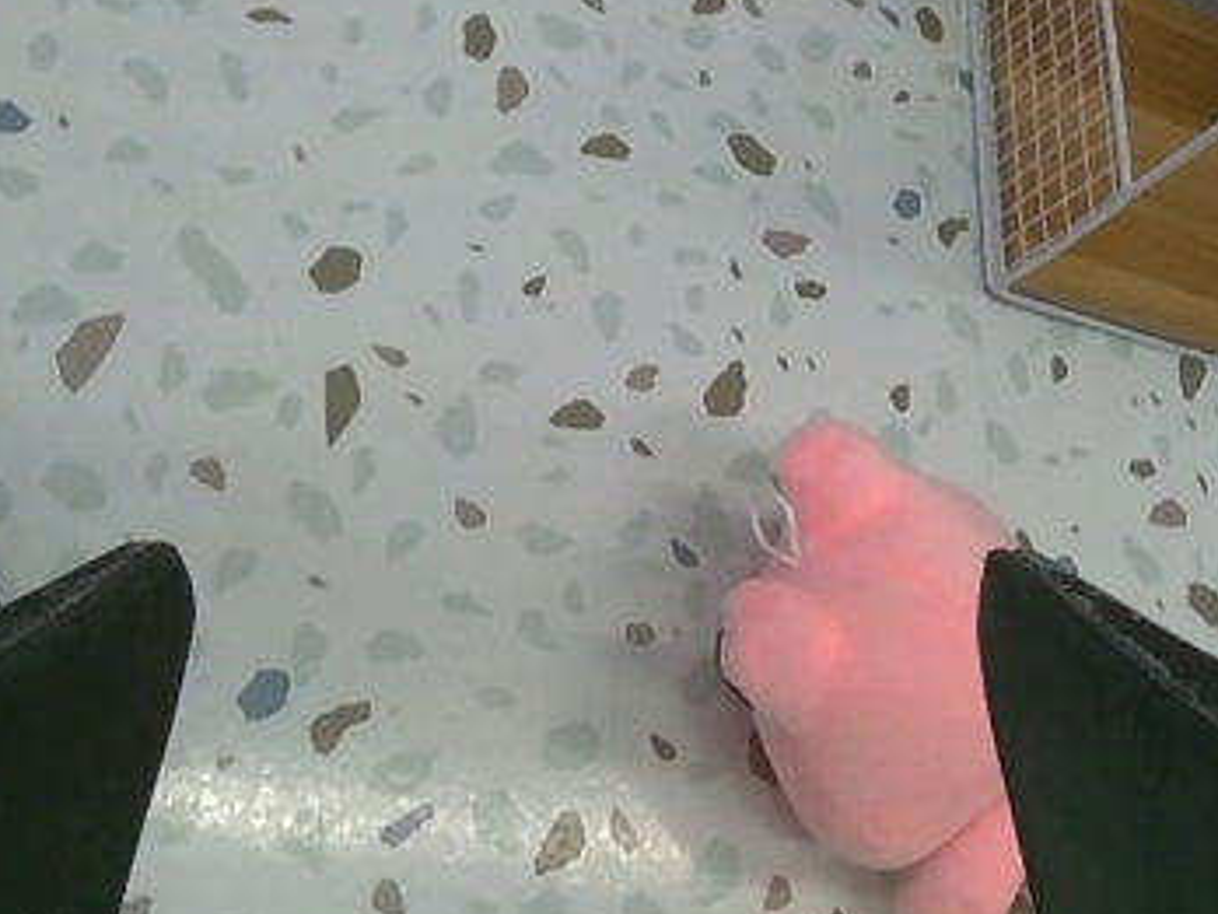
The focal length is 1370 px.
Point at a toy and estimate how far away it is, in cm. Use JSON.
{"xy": [848, 646], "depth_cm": 37.1}
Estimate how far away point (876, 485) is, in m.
0.395
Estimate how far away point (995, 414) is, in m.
0.528
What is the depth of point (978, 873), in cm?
39.4
